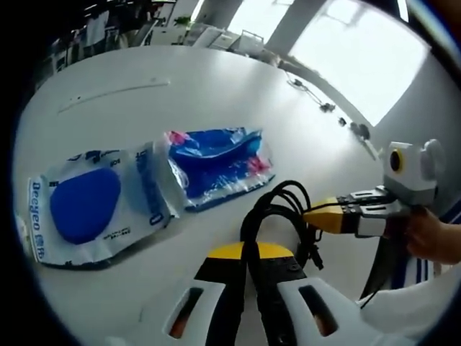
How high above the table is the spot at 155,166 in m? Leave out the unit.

0.025

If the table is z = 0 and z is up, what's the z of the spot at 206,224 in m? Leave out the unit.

0.000

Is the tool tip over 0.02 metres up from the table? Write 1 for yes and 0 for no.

1

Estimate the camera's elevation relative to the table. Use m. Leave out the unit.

0.151

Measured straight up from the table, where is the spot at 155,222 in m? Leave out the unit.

0.016

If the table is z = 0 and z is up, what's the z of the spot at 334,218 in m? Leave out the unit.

0.064

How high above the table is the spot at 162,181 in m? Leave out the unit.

0.026

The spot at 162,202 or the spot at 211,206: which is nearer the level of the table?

spot at 211,206

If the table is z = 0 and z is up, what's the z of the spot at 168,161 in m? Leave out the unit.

0.034

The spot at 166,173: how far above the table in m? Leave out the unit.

0.029

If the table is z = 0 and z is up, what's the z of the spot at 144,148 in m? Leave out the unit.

0.016

